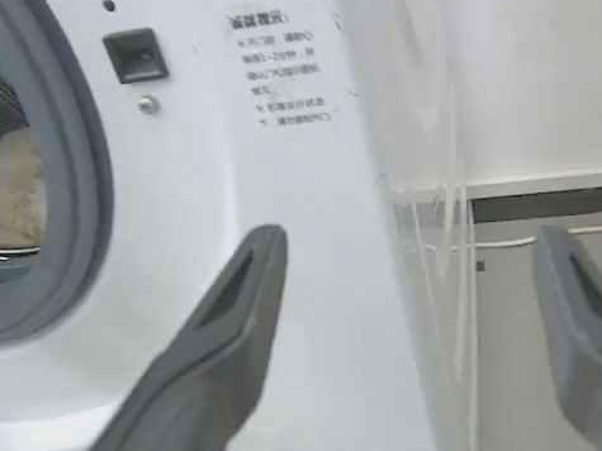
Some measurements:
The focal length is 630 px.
Does the surface at (598, 79) fall at a range of less than 1 meter from the camera?
Yes
What's the distance from my viewpoint to the surface at (487, 139)? Answer in m.
0.819
i need the depth for the surface at (592, 22)
Answer in m.
0.695
